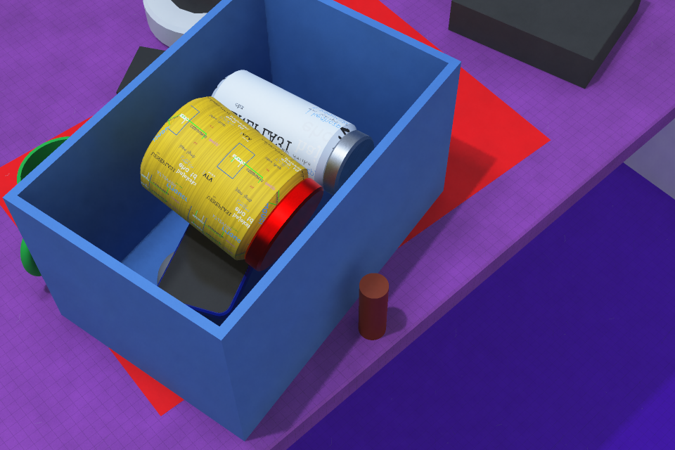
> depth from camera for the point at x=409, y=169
30.3in.
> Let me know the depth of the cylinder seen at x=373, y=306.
29.7in.
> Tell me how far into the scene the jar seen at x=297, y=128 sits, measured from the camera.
29.9in.
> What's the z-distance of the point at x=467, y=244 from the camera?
33.7in.
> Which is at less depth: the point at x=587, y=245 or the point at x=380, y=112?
The point at x=380, y=112.
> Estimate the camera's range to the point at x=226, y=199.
27.1in.
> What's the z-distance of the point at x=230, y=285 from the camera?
29.4in.
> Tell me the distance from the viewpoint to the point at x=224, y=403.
27.9in.
